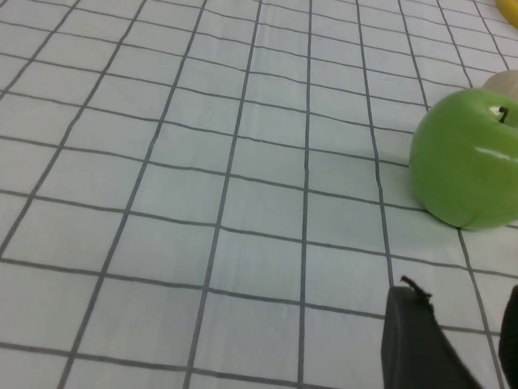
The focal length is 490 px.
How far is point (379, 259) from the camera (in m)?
0.267
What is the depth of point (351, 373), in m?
0.218
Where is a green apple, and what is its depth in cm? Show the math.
Position in the image: (484, 147)
Opposite edges: (452, 225), (510, 99)
Apparent span = √((510 − 452)² + (225 − 99)²) = 139 px
Real span ≈ 7.6 cm
Distance from the camera = focal length × real span ÷ apparent span = 490 × 7.6 ÷ 139 = 26.8 cm
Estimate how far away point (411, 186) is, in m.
0.314
